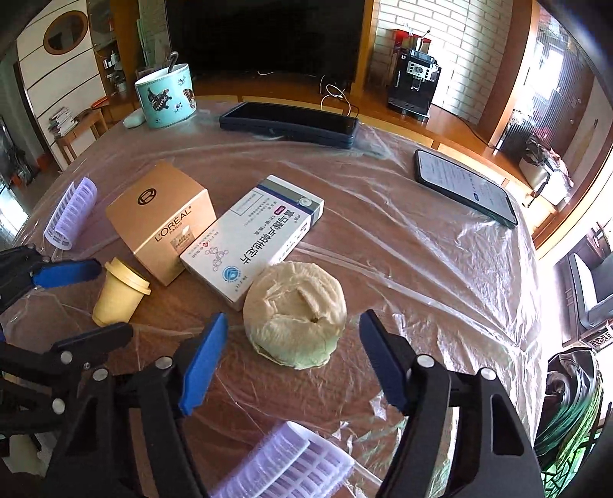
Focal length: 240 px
* **spatial distance the surface at (184, 73) to the surface at (349, 249):** 31.4 cm.
* **lens-to-surface at (245, 248) distance:** 13.9 cm.
* **3D distance between the surface at (245, 248) and the surface at (194, 339):** 6.6 cm.
